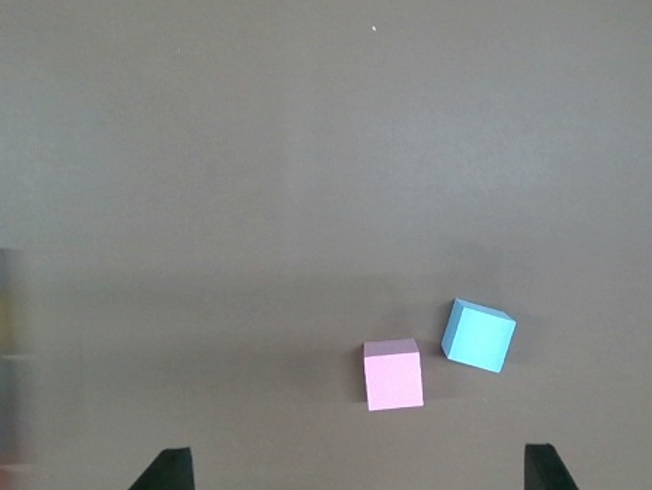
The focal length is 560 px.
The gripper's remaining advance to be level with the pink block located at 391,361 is 43.1 centimeters.
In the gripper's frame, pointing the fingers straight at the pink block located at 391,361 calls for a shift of 0.9 centimeters right and 10.9 centimeters down.
